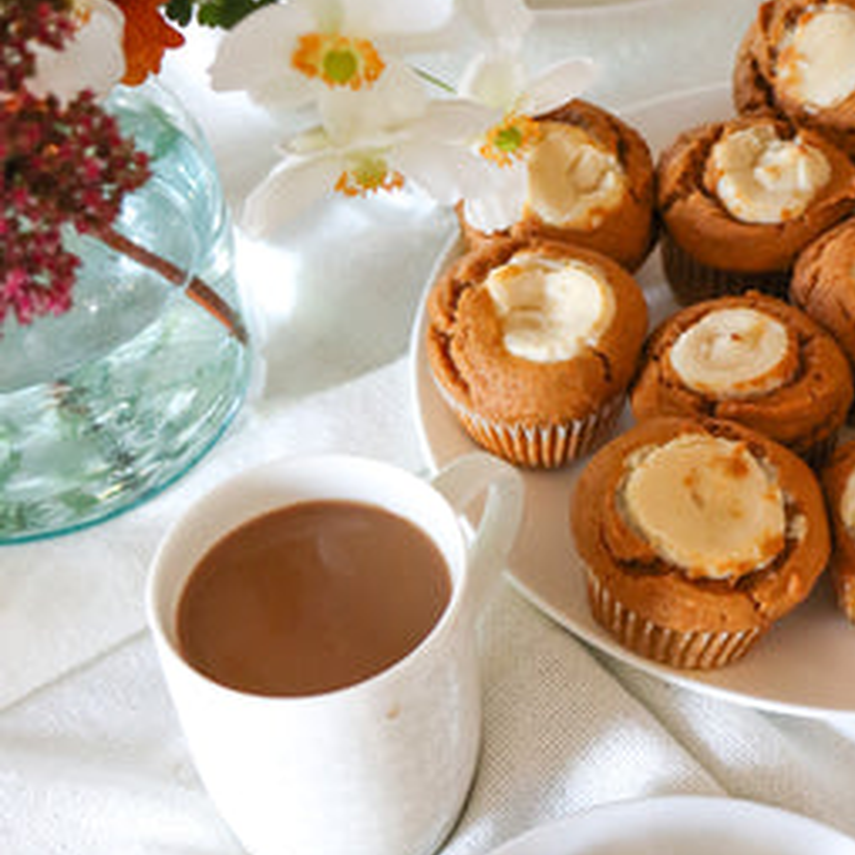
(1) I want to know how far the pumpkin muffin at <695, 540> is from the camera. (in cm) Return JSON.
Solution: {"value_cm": 73.8}
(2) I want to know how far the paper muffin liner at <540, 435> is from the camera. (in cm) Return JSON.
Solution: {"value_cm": 79.8}
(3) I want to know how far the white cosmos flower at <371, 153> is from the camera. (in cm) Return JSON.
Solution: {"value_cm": 61.7}
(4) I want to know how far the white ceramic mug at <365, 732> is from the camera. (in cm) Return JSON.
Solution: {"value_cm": 63.8}
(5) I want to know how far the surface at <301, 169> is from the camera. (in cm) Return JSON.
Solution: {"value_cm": 62.2}
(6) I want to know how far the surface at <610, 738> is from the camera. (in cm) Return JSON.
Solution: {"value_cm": 73.3}
